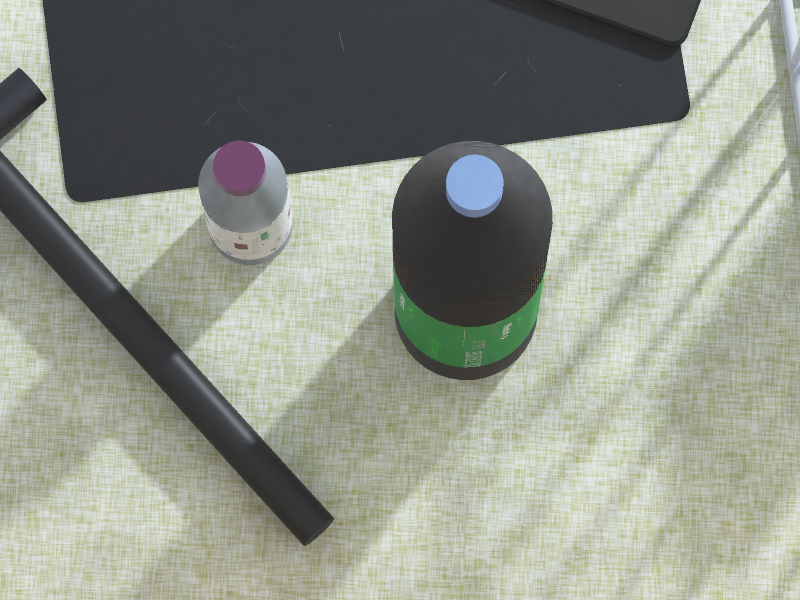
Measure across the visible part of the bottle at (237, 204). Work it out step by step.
Actual size ~ 5.1 cm
Opposite edges: (204, 213), (288, 192)
Apparent size = sqrt((288 - 204)**2 + (213 - 192)**2) = 87 px
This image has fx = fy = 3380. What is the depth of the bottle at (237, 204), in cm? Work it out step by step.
Depth = focal length * actual size / apparent size = 3380 * 5.1 / 87 = 198.1 cm
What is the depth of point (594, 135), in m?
2.095
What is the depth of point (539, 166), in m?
2.091
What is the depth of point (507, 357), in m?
2.032
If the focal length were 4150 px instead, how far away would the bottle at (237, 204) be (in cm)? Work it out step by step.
Depth = focal length * actual size / apparent size = 4150 * 5.1 / 87 = 243.3 cm
